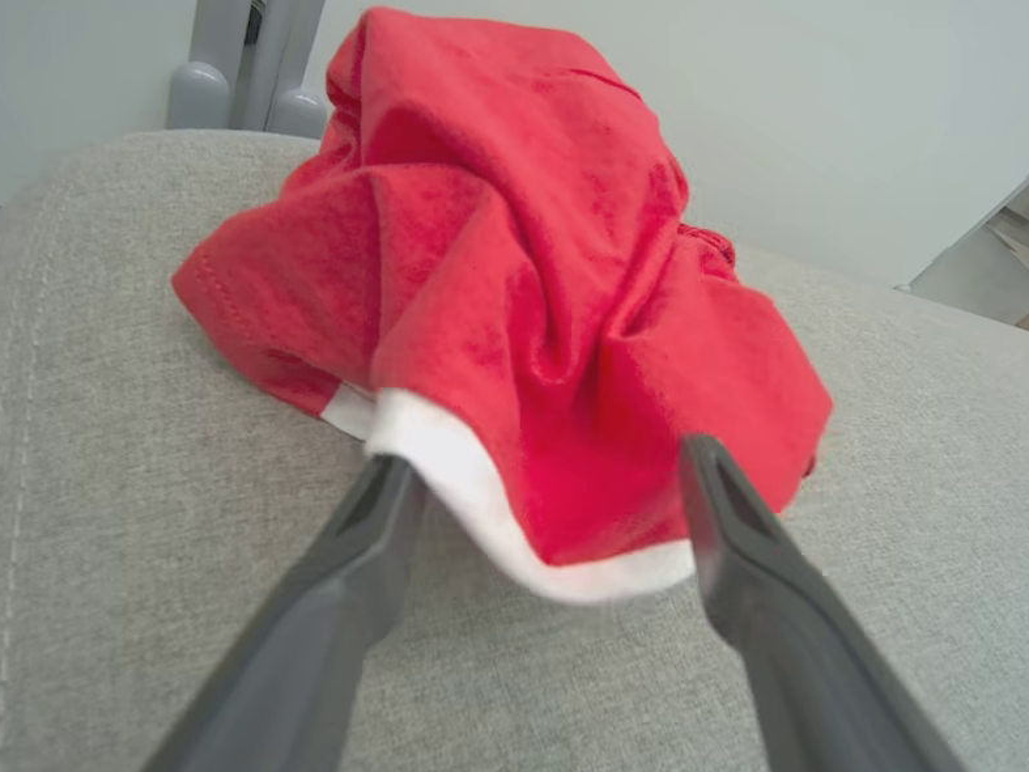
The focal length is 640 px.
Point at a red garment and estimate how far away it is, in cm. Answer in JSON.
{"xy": [468, 271], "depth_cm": 11.4}
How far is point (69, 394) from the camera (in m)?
0.16
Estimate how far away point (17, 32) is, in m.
0.40
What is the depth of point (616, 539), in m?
0.12
